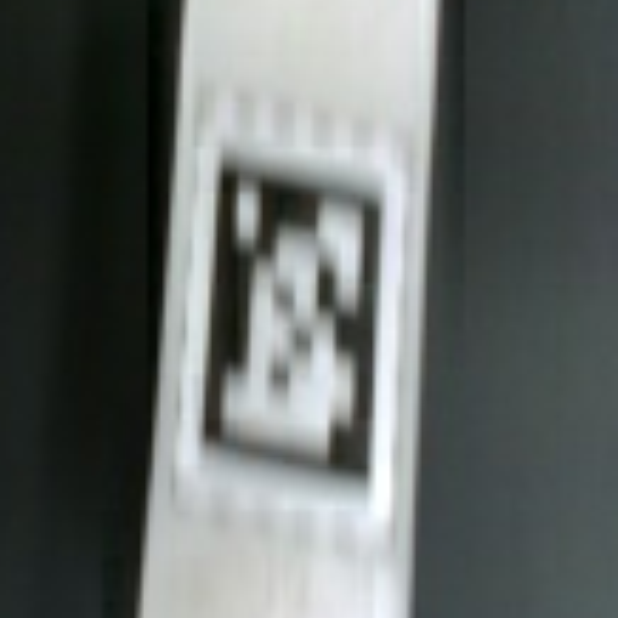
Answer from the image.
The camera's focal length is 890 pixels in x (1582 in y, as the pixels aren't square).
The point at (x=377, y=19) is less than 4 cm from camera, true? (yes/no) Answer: No
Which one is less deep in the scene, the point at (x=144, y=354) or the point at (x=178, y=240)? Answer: For the point at (x=144, y=354) versus the point at (x=178, y=240), closer to the camera is the point at (x=178, y=240).
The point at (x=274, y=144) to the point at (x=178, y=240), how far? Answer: The point at (x=178, y=240) lies at a distance from the point at (x=274, y=144) of about 1.3 cm.
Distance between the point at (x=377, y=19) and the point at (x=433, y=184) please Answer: From the point at (x=377, y=19) to the point at (x=433, y=184) it is 3.3 cm.
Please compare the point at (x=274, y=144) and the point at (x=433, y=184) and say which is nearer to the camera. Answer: Between the point at (x=274, y=144) and the point at (x=433, y=184), the lens is nearest to the point at (x=274, y=144).
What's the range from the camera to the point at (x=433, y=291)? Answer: The camera's distance to the point at (x=433, y=291) comes out to 13.8 cm.
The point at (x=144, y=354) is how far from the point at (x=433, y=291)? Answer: As the crow flies, the point at (x=433, y=291) to the point at (x=144, y=354) is 4.4 cm.
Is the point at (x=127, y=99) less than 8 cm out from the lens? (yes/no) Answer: No
